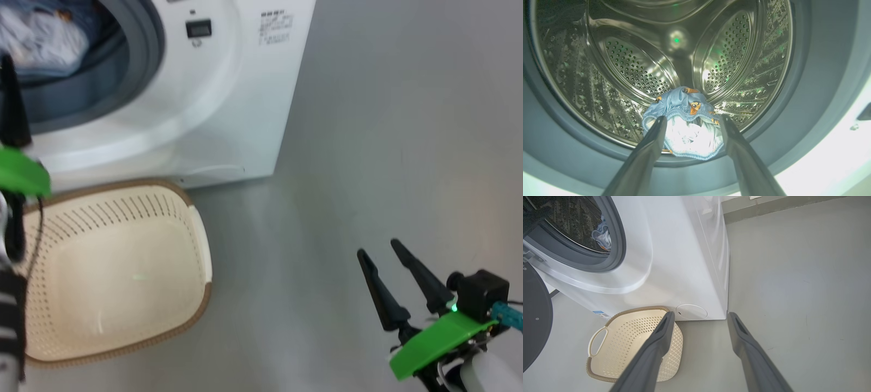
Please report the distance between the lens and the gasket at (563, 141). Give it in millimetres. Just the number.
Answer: 162
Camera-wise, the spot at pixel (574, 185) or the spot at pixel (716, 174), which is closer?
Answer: spot at pixel (574, 185)
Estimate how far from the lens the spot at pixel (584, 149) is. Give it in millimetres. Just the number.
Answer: 180
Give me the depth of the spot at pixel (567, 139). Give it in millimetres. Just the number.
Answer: 168
